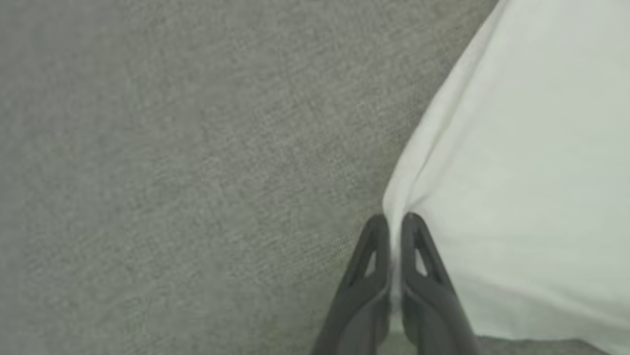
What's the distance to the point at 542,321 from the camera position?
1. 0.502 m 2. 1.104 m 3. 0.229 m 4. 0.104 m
4. 0.104 m
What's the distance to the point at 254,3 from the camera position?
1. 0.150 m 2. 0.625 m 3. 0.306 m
1. 0.150 m
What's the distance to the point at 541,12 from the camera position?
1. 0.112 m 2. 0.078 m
1. 0.112 m
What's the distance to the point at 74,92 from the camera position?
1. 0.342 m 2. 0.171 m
2. 0.171 m
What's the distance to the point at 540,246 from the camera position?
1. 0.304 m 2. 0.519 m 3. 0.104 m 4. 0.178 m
3. 0.104 m
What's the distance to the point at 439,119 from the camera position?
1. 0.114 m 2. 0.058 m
1. 0.114 m
